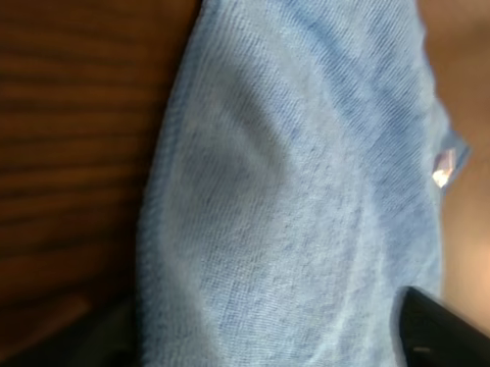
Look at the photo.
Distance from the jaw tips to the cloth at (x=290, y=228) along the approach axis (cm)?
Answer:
About 5.2 centimeters.
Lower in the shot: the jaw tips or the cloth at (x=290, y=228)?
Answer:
The jaw tips.
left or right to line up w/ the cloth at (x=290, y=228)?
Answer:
Right.
